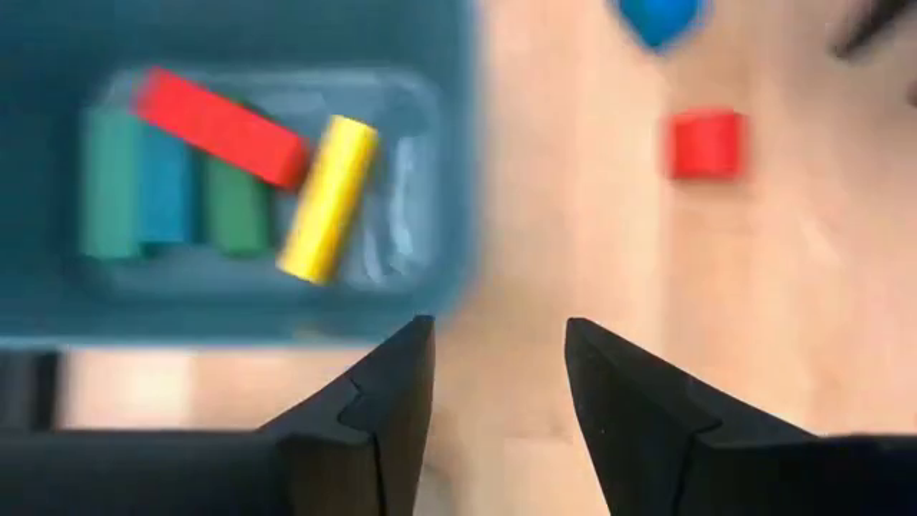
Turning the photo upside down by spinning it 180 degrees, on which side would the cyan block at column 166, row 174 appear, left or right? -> right
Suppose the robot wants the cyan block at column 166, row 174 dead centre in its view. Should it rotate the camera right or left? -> left
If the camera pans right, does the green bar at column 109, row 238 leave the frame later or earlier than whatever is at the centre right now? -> earlier
